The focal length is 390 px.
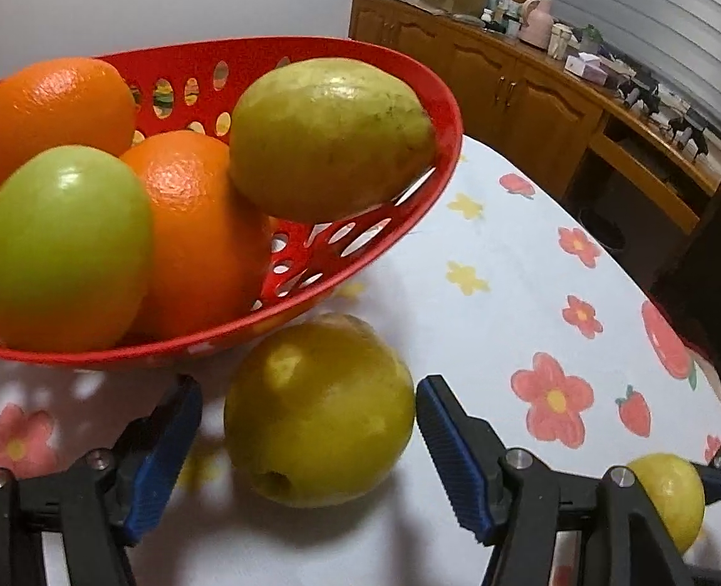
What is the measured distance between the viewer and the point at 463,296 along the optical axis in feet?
0.709

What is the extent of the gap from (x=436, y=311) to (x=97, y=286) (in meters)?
0.166

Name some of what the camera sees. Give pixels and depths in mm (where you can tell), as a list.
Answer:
- flowered table (502, 254): 249 mm
- red basket (376, 241)

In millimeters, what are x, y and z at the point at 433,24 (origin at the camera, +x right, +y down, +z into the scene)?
(363, -1175, 1385)

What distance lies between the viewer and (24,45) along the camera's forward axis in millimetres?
954

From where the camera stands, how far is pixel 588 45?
111.7 cm

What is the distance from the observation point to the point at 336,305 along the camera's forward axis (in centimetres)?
19.3

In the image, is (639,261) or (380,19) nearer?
(639,261)

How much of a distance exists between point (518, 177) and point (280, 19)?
1964 millimetres

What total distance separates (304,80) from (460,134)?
53 millimetres

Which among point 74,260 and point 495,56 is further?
point 495,56

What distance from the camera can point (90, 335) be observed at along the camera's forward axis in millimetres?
75

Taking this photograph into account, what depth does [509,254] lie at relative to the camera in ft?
0.824

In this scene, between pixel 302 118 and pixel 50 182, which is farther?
pixel 302 118

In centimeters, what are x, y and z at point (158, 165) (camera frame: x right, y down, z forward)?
(-6.8, -4.4, 11.4)

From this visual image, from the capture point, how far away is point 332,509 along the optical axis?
129 millimetres

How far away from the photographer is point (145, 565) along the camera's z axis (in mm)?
96

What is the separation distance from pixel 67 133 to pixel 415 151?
12.7 cm
